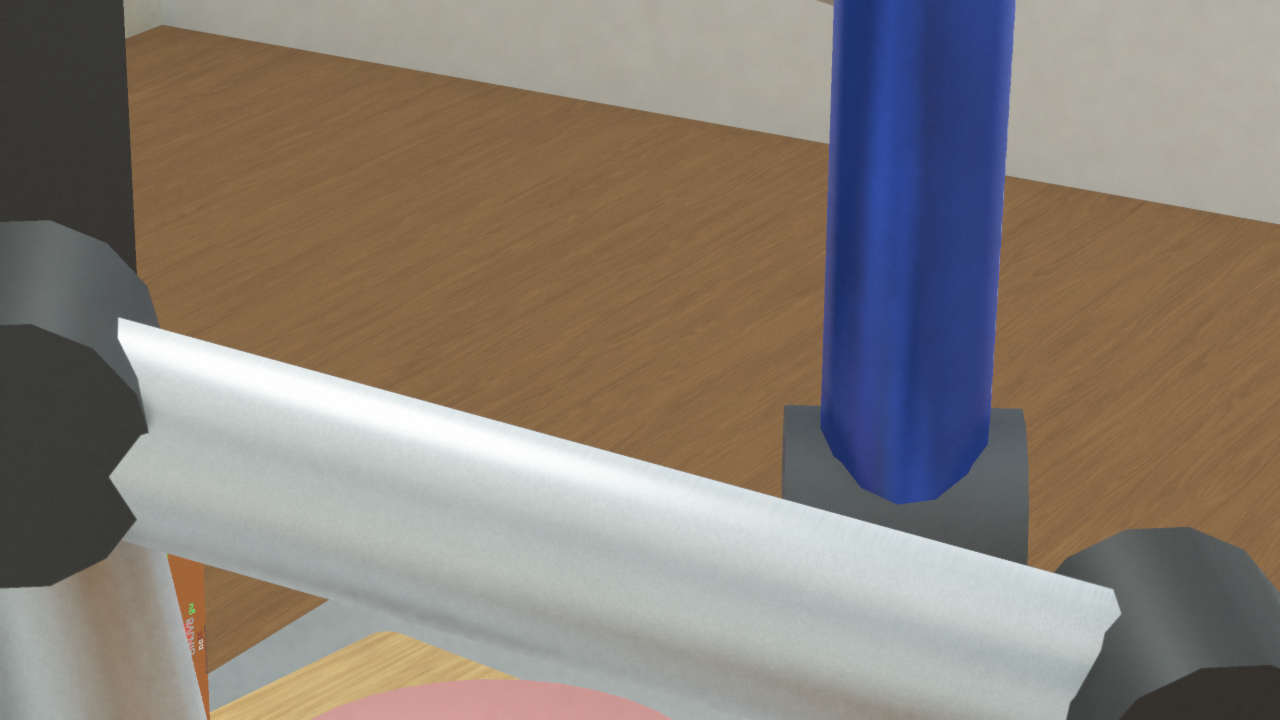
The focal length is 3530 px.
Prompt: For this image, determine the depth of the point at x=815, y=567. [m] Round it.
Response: 1.1 meters

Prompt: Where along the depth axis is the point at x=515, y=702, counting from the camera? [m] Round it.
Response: 1.8 meters

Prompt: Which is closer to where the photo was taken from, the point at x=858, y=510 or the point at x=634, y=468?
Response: the point at x=634, y=468

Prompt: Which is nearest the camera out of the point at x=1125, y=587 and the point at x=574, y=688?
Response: the point at x=1125, y=587

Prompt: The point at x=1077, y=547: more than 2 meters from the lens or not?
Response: yes

